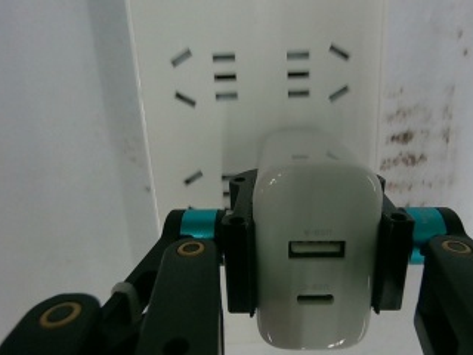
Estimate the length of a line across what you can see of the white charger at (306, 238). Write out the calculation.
Physical size ≈ 2.9 cm
Endpoints: (256, 238), (376, 238)
Size in the image = 376 - 256 = 120 px
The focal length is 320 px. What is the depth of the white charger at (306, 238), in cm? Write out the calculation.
Distance = focal length * physical size / size in the image = 320 * 2.9 / 120 = 7.7 cm
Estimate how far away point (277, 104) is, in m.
0.113
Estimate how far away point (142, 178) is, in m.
0.147
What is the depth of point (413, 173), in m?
0.152
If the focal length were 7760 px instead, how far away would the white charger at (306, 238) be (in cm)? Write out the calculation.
Distance = focal length * physical size / size in the image = 7760 * 2.9 / 120 = 187.5 cm
